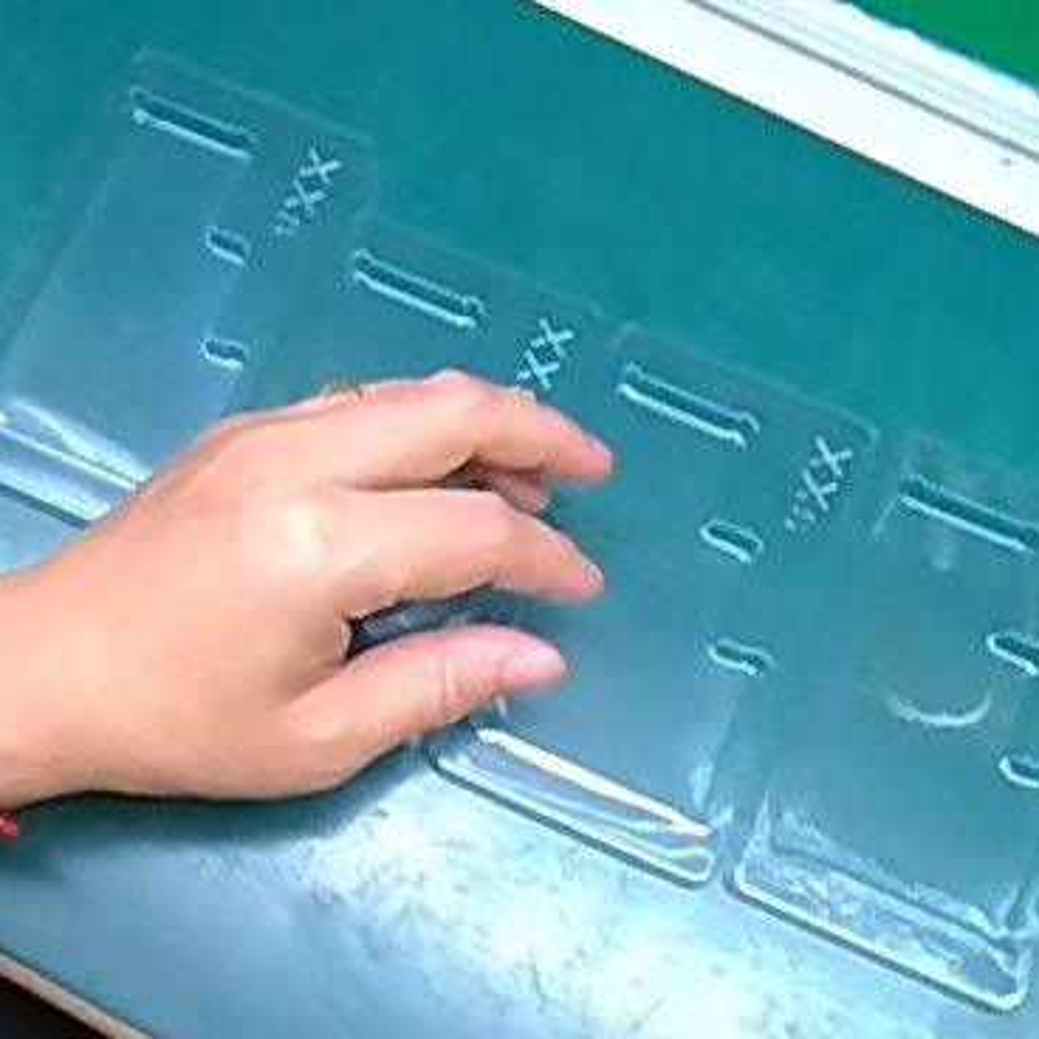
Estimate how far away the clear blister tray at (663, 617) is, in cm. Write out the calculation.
Endpoints: (769, 380), (564, 832)
Physical span: about 12.6 cm
Apparent span = sqrt((769 - 564)^2 + (832 - 380)^2) = 496 px
Focal length: about 1610 px
Distance from the camera = focal length * physical span / apparent span = 1610 * 12.6 / 496 = 40.9 cm
